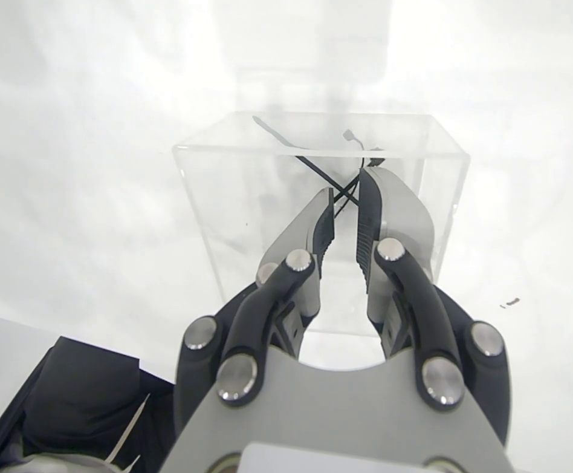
the spot at <349, 7> compared to the spot at <354, 103>, nearer ... the spot at <349, 7>
the spot at <515, 369> camera range ... 18.5 centimetres
the spot at <465, 382> distance from viewpoint ... 6.3 centimetres
the spot at <307, 112> camera depth ... 11.1 centimetres
range to the spot at <114, 256> ... 20.4 centimetres
the spot at <453, 168> depth (from camera) ... 10.8 centimetres
spatial distance the spot at <307, 112> to the spot at <515, 369> ... 23.0 centimetres
